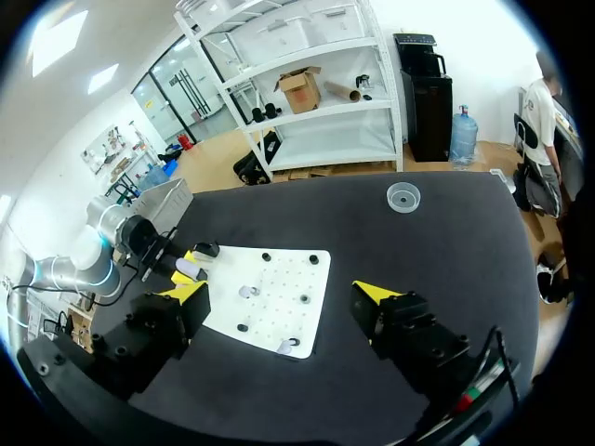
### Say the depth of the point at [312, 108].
about 45 inches

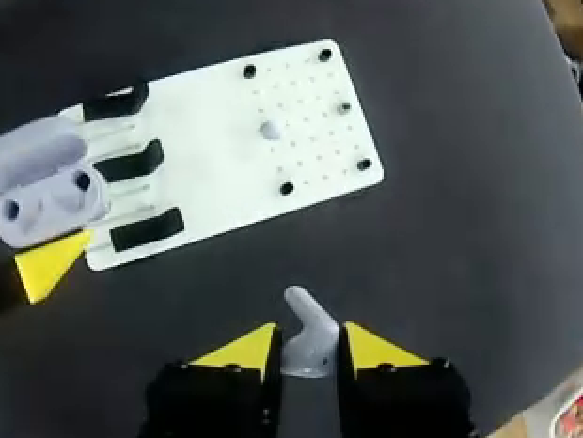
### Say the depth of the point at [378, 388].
about 3 inches

